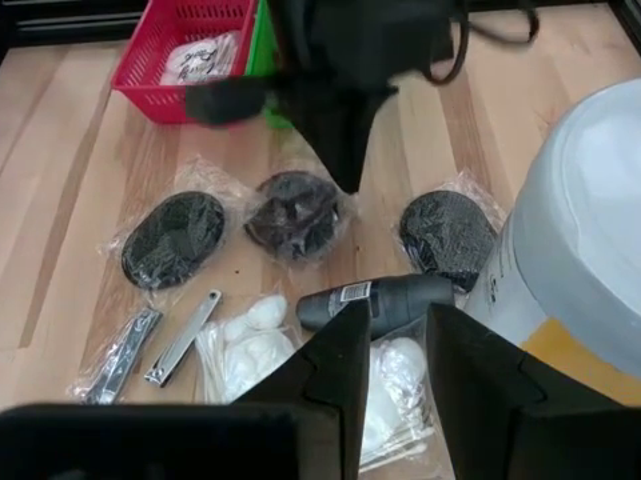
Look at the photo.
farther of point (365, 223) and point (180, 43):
point (180, 43)
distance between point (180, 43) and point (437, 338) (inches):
20.5
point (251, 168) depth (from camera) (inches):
16.4
